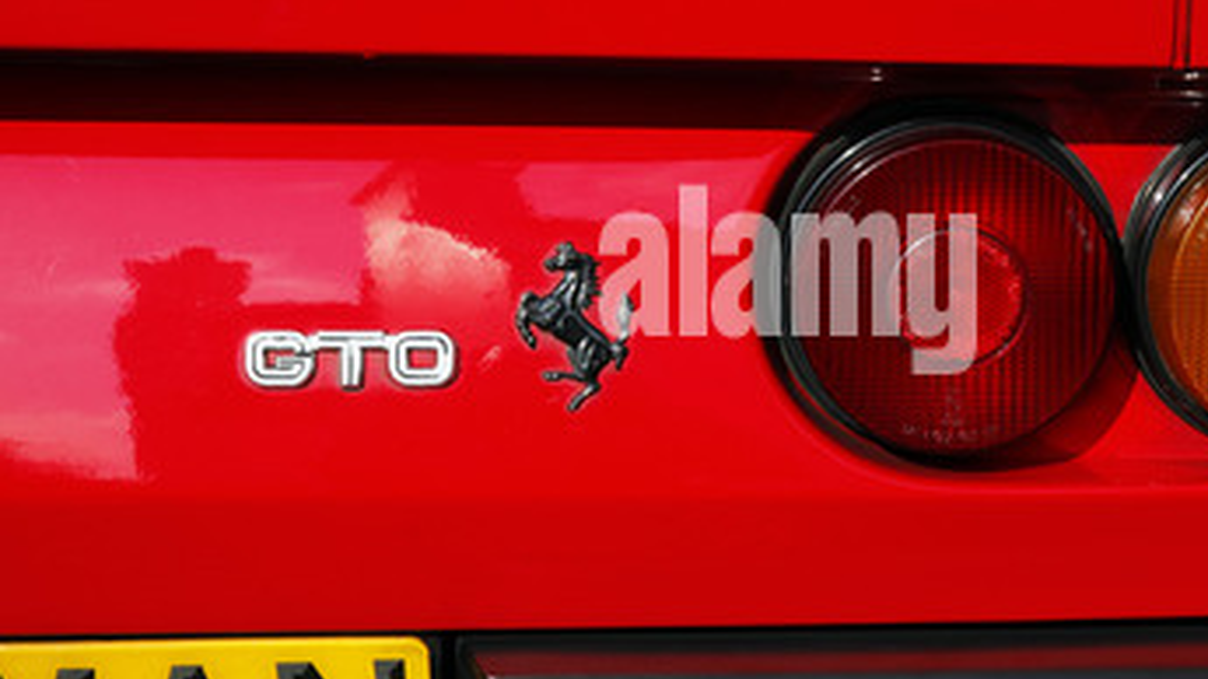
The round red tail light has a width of sixteen centimetres.
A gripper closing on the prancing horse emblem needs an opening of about five centimetres.
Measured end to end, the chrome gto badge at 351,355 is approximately ten centimetres.
